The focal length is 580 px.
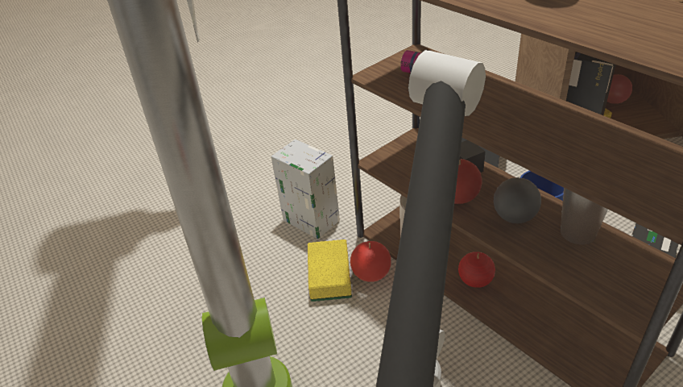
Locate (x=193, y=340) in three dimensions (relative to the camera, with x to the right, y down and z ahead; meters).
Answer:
(-0.242, 0.241, 0.952)

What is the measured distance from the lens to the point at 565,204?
79.0 centimetres

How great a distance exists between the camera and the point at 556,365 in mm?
857

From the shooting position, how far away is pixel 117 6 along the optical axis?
19.72 inches

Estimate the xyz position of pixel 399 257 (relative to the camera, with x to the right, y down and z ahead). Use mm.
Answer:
(48, 53, 485)

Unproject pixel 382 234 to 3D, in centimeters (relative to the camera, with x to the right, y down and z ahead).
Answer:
(7.8, 7.7, 109.7)

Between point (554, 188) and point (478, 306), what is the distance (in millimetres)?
305

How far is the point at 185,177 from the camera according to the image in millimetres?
595

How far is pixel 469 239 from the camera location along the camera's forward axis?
106.8 centimetres

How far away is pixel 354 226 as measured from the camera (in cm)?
113.2

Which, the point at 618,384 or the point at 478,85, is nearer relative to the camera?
the point at 478,85

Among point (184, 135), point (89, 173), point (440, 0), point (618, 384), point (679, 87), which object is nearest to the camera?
point (184, 135)

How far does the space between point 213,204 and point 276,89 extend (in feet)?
3.252

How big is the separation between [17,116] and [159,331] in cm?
93.2

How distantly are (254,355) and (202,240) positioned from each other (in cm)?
19.0

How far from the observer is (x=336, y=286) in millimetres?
973

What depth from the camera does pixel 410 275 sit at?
46.4 centimetres

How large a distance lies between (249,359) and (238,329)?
5.1cm

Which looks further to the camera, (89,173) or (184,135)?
(89,173)

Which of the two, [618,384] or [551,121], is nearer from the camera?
[551,121]

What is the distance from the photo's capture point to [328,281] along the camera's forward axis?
3.213 ft

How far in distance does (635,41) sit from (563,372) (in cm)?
49.7

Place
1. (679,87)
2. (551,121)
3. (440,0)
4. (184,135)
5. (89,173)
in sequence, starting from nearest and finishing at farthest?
(184,135) < (440,0) < (551,121) < (679,87) < (89,173)
